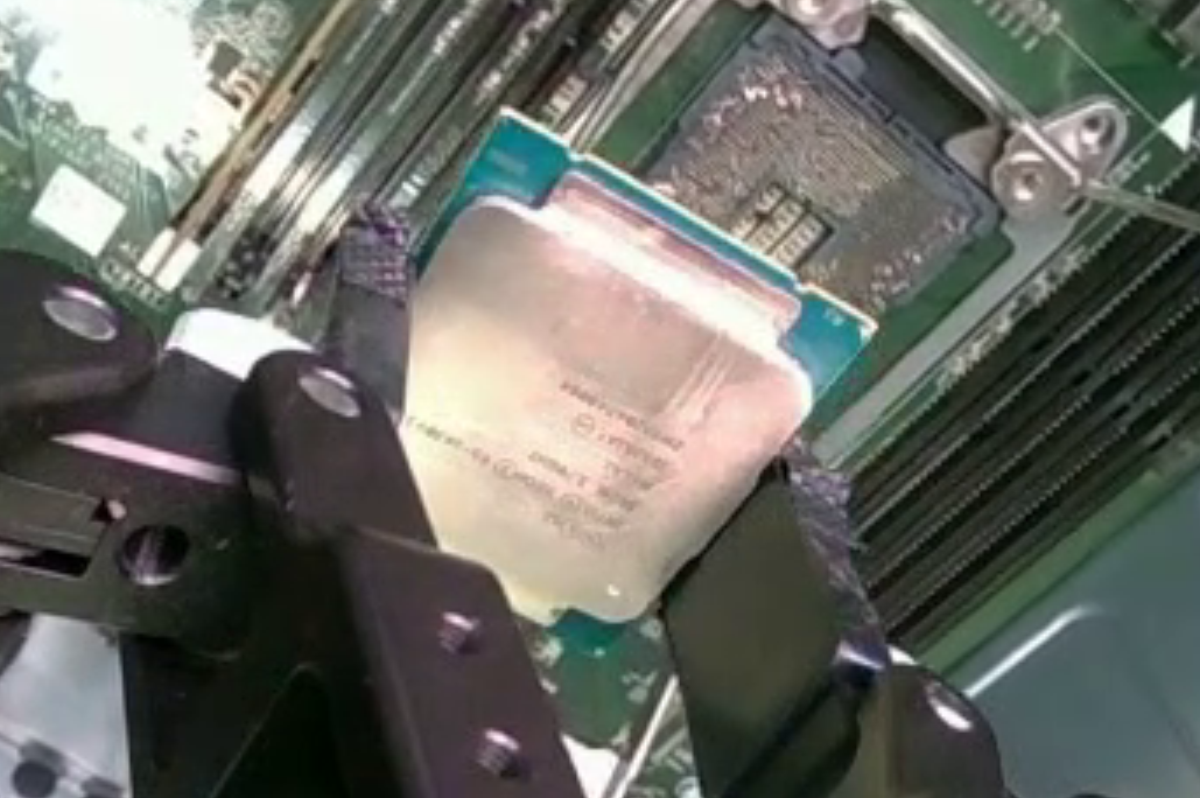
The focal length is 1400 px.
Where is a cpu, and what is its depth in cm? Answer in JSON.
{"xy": [624, 386], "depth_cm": 14.3}
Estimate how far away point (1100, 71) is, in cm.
21.4
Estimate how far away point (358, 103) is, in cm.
22.2
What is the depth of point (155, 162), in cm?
23.3
